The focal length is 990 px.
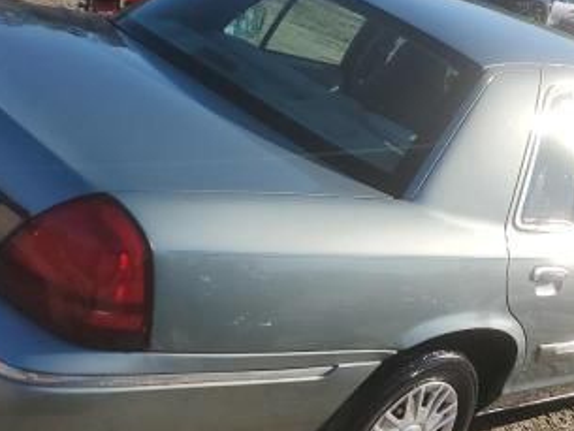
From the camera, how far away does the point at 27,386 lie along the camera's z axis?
7.68ft

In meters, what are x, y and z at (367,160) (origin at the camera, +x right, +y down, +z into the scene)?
(0.25, -0.17, 3.09)

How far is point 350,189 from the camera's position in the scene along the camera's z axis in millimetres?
2928

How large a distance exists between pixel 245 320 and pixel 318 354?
307mm

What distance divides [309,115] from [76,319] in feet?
3.87

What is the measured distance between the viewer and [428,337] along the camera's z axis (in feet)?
9.94

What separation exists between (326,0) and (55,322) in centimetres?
188

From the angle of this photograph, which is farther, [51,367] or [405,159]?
[405,159]

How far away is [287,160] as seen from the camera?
115 inches

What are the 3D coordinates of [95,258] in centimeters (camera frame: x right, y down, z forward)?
(-45, 10, 236)

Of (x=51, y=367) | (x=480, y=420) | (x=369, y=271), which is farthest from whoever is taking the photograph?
(x=480, y=420)

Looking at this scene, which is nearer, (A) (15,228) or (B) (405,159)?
(A) (15,228)

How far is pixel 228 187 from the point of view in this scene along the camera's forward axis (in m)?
2.63

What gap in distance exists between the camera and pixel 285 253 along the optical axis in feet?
8.53

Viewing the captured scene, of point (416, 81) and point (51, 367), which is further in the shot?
point (416, 81)

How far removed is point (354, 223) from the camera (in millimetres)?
2811

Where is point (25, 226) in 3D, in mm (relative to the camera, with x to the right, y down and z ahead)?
(-625, 30, 2430)

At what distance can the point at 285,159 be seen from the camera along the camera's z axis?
2.92 meters

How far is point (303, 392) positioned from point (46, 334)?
0.78 meters

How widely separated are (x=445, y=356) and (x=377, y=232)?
0.57 metres

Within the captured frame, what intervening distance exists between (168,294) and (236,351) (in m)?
0.28

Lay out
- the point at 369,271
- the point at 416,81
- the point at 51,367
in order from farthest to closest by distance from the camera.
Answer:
the point at 416,81, the point at 369,271, the point at 51,367

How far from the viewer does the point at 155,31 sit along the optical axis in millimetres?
3720
